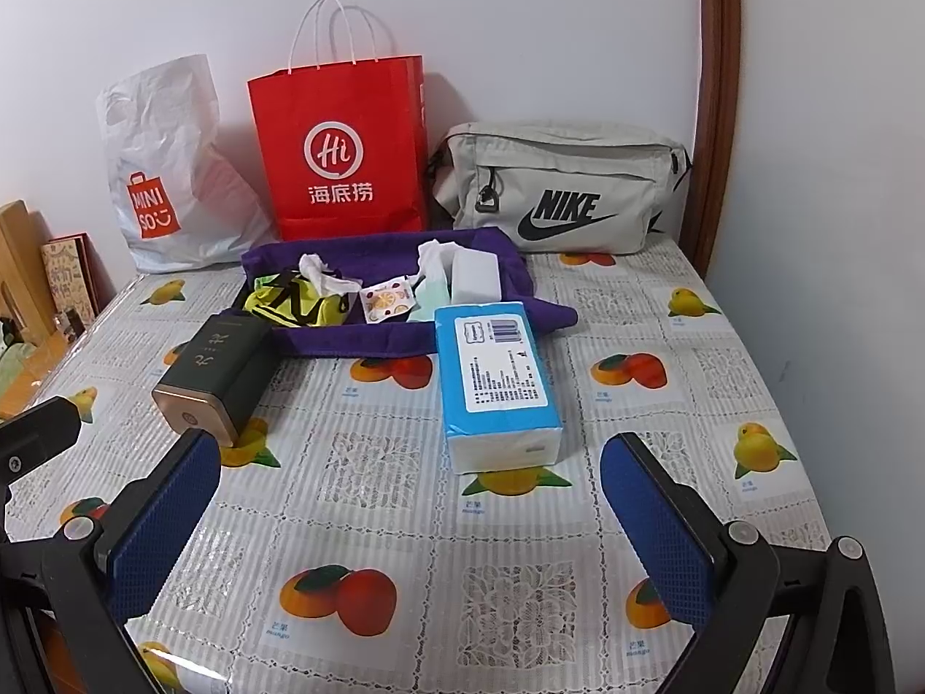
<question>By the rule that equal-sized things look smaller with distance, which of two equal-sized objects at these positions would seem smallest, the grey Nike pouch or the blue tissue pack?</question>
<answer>The grey Nike pouch.</answer>
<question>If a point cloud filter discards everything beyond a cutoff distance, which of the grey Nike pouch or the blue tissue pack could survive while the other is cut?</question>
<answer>The blue tissue pack.</answer>
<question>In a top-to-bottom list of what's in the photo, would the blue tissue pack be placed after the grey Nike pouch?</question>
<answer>Yes.</answer>
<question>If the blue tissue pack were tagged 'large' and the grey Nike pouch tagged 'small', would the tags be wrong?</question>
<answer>Yes.</answer>
